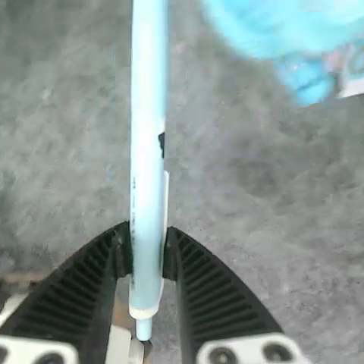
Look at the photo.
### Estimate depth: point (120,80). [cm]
17 cm

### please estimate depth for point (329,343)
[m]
0.25 m

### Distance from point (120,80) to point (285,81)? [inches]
3 in

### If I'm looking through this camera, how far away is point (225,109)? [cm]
18 cm

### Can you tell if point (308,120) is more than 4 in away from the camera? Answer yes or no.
yes

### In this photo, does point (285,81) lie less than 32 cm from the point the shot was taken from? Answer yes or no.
yes

